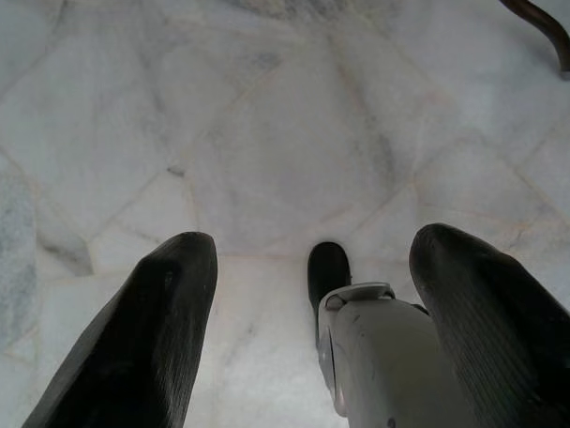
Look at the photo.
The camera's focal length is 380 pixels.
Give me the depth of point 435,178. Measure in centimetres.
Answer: Approximately 64.9 centimetres
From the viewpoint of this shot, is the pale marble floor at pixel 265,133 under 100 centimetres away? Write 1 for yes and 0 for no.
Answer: 1
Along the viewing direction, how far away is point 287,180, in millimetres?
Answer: Approximately 658 millimetres
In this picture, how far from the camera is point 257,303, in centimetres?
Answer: Approximately 64.6 centimetres
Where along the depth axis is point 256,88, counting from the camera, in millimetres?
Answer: Approximately 674 millimetres
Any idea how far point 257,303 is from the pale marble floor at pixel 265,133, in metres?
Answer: Approximately 0.296 metres
